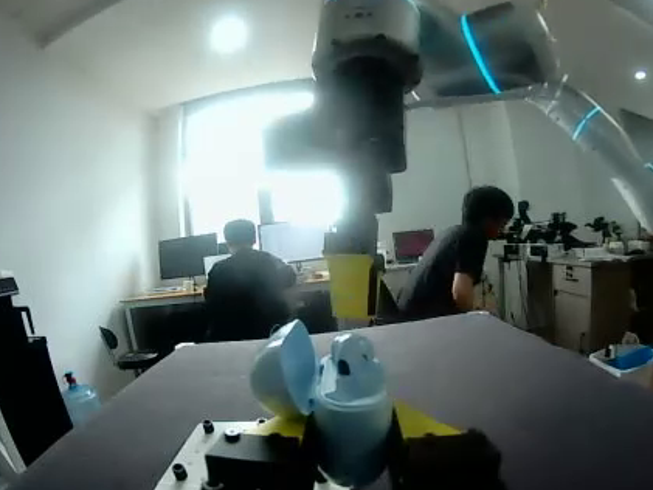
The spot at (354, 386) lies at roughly 0.1 meters from the camera.
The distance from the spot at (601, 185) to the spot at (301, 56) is 2.8 meters.
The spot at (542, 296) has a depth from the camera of 1.7 meters.
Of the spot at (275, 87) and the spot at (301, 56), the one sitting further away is the spot at (275, 87).
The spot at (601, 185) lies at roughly 2.1 meters from the camera.
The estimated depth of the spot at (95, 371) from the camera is 1.7 meters.
